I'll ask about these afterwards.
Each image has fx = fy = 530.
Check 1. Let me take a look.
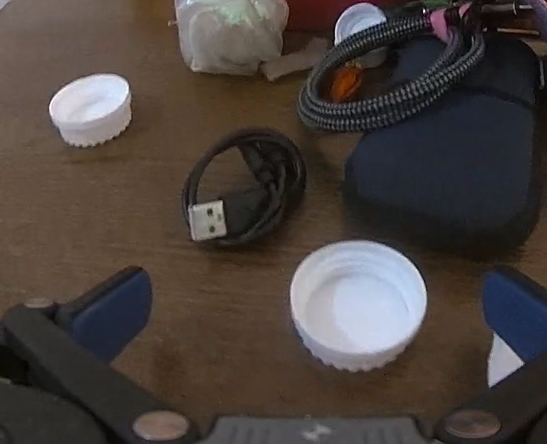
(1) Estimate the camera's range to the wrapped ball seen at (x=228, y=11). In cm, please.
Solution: 23.9
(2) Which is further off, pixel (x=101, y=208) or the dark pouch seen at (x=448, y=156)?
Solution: pixel (x=101, y=208)
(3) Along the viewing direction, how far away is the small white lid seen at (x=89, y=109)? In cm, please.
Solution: 23.9
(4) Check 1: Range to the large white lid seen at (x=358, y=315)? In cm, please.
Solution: 15.9
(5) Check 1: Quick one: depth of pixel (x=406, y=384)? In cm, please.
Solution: 15.5
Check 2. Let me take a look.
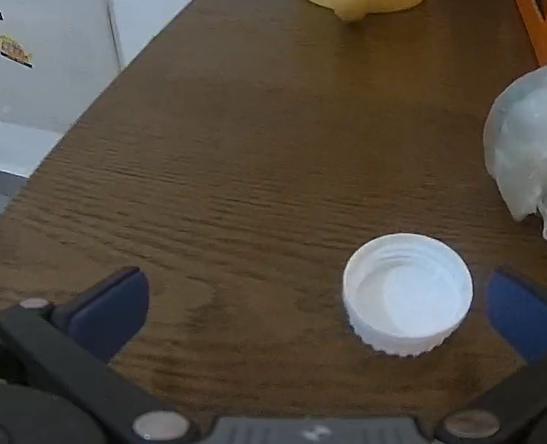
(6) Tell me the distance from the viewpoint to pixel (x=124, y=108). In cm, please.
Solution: 27.3
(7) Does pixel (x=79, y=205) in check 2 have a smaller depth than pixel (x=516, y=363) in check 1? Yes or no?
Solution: no
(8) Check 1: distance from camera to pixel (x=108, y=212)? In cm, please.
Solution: 21.5
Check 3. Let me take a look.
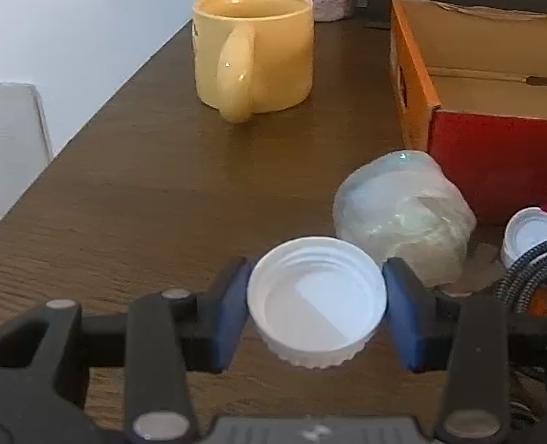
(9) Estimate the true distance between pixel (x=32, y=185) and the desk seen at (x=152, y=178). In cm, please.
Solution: 8.4
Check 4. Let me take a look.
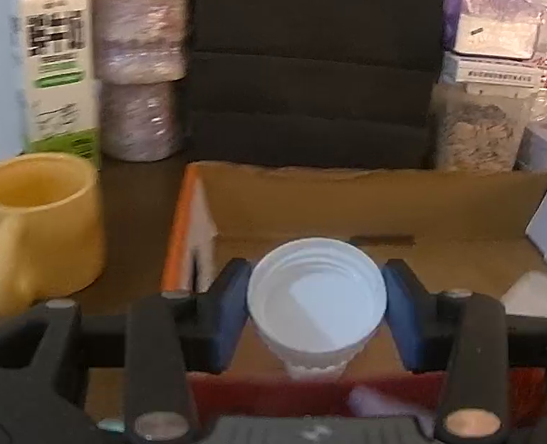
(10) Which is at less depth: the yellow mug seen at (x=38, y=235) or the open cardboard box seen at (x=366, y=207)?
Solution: yellow mug
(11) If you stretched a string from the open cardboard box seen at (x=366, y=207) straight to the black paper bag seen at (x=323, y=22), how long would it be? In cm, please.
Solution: 20.2
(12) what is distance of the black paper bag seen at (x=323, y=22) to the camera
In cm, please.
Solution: 51.2
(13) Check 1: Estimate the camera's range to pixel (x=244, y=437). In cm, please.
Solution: 6.2
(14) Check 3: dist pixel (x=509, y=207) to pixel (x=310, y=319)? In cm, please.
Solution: 18.9
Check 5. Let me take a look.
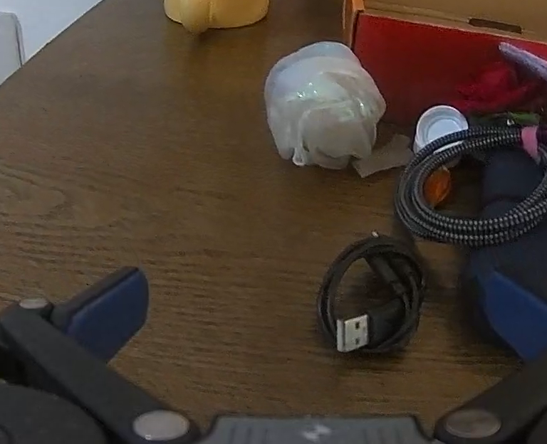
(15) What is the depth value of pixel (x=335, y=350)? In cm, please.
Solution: 20.5
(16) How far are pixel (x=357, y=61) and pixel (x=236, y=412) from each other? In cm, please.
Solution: 18.6
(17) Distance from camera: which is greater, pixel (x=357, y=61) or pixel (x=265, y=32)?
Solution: pixel (x=265, y=32)
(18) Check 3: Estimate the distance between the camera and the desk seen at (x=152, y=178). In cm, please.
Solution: 33.6
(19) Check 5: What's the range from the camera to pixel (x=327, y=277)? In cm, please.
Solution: 21.1
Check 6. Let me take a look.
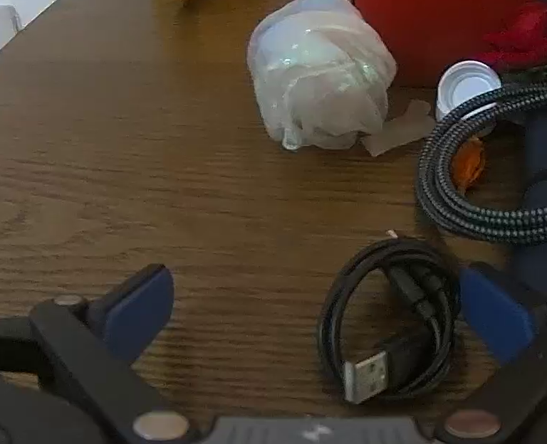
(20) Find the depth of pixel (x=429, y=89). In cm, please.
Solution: 26.3
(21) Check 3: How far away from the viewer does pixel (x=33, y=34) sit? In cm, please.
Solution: 80.0
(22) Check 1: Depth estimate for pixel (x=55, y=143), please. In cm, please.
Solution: 25.0
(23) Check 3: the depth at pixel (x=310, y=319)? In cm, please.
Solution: 13.1
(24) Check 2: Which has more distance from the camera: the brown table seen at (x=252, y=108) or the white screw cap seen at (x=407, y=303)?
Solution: brown table
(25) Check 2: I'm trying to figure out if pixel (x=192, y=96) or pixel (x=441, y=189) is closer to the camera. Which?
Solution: pixel (x=441, y=189)
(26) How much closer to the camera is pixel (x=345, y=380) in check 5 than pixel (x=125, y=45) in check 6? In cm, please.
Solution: 12.6
